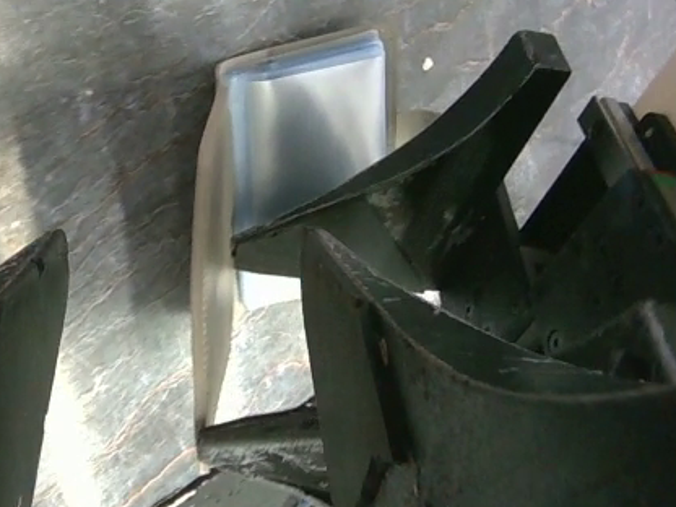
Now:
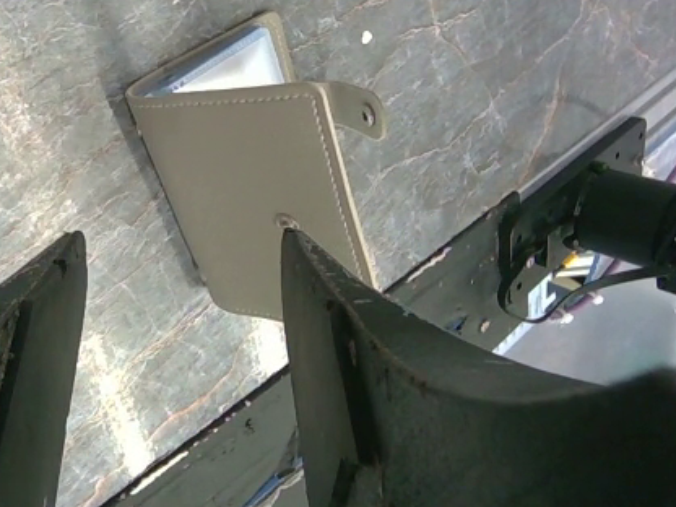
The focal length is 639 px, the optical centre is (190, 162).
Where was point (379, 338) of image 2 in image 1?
on the gripper
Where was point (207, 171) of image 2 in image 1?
moved
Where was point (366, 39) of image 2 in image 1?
[427, 66]
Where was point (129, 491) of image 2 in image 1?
out of view
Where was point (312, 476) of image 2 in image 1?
on the gripper
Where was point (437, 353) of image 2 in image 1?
on the gripper
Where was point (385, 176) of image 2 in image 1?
hidden
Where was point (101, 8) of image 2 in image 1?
out of view
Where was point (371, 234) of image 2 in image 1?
hidden
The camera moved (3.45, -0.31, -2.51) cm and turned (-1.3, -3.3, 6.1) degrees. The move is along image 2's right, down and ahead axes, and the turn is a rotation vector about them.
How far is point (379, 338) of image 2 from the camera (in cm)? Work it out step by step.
Same point in image 1: it moves with the camera, so can't triangulate
Depth by eye ~ 8.4 cm
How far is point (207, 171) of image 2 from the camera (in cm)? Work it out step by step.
Same point in image 1: it moved, so can't triangulate
Depth by eye ~ 23.2 cm
